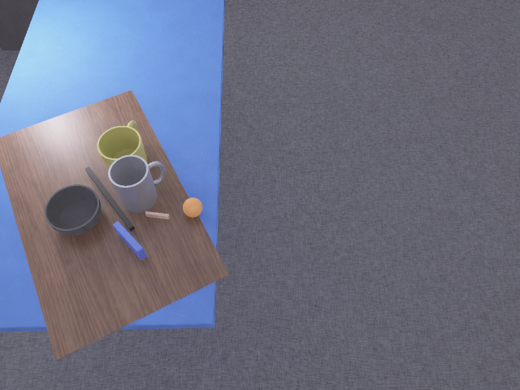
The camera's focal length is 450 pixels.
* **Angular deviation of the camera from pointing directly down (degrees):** 32
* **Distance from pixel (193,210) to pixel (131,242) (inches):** 5.7
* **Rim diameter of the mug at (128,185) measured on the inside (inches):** 2.9
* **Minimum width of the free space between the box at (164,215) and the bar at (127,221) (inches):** 1.4
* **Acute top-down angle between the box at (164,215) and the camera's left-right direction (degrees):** 8
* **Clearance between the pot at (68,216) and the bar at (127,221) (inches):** 0.7
